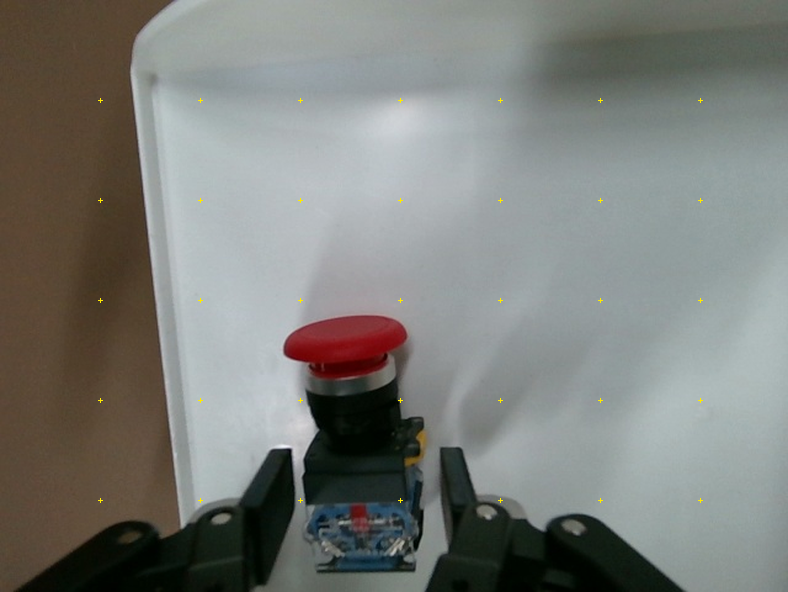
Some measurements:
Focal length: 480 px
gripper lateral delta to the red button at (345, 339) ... 0.6 cm to the left
